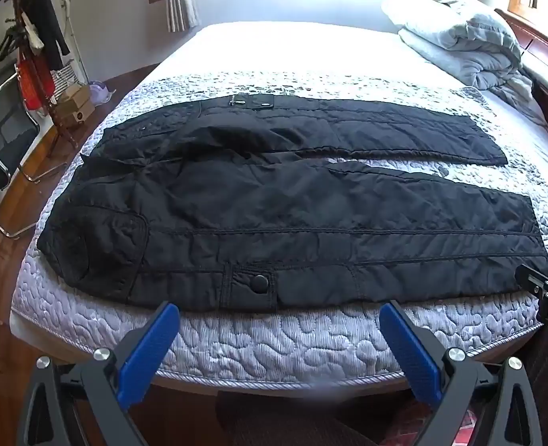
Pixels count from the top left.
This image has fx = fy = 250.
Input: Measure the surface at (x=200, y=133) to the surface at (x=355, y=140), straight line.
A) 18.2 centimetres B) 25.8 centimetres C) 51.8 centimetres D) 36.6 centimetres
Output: B
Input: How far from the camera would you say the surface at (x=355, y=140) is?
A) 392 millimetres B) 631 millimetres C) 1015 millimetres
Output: A
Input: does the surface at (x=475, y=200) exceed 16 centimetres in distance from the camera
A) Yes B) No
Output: A
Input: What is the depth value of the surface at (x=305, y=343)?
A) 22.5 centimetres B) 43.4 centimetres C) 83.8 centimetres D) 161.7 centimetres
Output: A
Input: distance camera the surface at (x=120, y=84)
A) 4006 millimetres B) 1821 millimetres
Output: B
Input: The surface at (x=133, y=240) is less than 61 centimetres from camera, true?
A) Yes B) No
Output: A
